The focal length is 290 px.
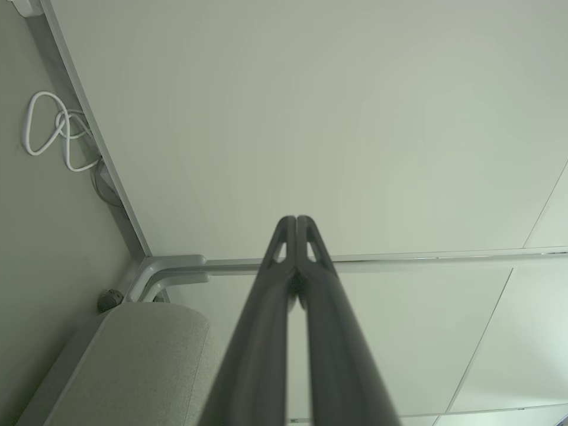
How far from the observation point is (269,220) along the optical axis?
84.2 cm

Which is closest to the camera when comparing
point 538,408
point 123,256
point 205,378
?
point 205,378

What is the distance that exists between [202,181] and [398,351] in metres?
1.022

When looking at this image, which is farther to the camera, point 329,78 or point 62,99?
point 62,99

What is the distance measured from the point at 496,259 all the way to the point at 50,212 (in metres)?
1.214

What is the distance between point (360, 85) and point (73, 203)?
2.411 feet

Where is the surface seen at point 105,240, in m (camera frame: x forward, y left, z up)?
(0.840, 0.498, -0.077)

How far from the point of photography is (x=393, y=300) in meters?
0.999

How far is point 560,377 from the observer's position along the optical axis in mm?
1252

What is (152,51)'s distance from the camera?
0.602 metres

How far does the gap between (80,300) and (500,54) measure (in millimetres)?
1125

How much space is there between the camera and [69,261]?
2.328 ft

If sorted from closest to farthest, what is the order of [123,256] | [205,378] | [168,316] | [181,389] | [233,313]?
[181,389], [205,378], [168,316], [123,256], [233,313]

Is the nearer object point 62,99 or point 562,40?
point 562,40

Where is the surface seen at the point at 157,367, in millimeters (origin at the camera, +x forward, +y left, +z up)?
(551, 233, -285)

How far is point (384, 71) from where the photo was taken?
1.964ft

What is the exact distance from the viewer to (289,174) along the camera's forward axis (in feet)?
2.476

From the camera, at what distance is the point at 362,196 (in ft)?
2.558

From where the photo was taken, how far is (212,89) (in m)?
0.641

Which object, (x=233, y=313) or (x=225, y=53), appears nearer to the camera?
(x=225, y=53)

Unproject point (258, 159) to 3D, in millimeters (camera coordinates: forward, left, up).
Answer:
(733, 63, 135)

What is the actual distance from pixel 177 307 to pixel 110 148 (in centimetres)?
42.4

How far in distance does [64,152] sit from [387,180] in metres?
0.797
